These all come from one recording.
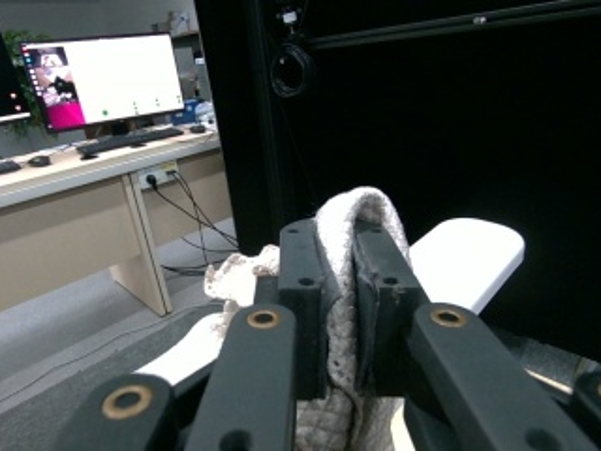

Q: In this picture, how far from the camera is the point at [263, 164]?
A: approx. 1.60 meters
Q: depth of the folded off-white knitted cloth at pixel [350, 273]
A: approx. 0.09 meters
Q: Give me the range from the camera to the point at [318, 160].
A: approx. 1.52 meters
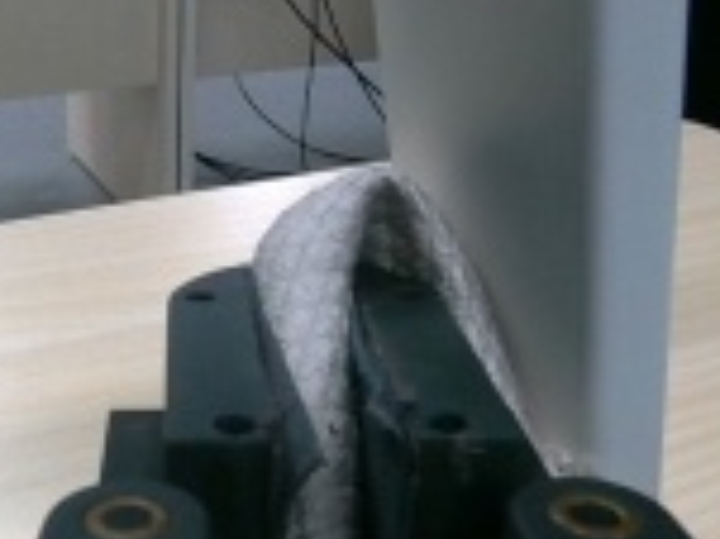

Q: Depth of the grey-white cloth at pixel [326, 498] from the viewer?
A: approx. 0.09 meters
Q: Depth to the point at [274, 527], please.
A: approx. 0.08 meters
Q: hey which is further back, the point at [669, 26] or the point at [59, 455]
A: the point at [59, 455]
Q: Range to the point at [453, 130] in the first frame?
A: approx. 1.16 meters
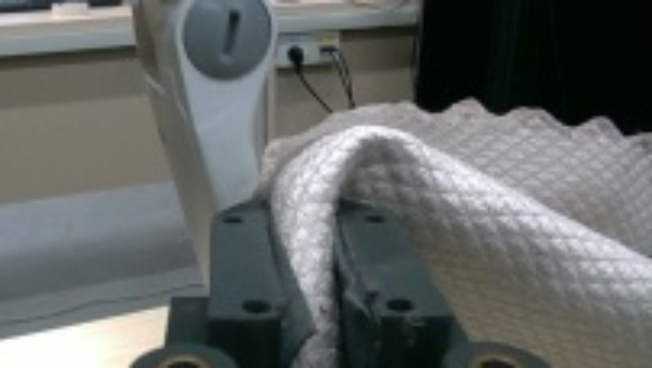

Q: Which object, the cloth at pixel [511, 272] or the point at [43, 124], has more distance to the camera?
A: the point at [43, 124]
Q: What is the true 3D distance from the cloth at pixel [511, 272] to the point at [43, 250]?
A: approx. 2.21 meters
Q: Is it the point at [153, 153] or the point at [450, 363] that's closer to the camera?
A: the point at [450, 363]
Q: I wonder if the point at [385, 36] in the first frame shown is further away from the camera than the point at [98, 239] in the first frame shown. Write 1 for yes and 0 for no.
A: 0
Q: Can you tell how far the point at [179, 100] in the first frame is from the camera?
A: approx. 1.97 meters
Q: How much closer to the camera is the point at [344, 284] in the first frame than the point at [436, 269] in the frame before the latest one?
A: 0.02 meters
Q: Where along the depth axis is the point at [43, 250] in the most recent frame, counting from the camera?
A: approx. 2.12 meters
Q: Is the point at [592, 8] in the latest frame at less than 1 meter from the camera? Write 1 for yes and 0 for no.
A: 0
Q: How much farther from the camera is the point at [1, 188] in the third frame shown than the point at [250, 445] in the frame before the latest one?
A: 1.51 meters
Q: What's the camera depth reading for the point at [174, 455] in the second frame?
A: approx. 0.08 meters
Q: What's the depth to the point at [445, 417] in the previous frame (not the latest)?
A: approx. 0.08 meters
